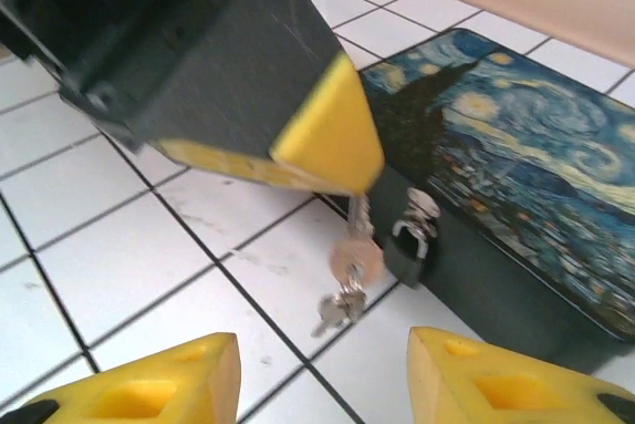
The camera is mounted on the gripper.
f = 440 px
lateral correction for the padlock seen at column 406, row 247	right
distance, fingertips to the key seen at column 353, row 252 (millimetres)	42
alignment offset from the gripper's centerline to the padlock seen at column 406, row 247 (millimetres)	right by 59, down by 86
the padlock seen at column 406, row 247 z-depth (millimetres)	283
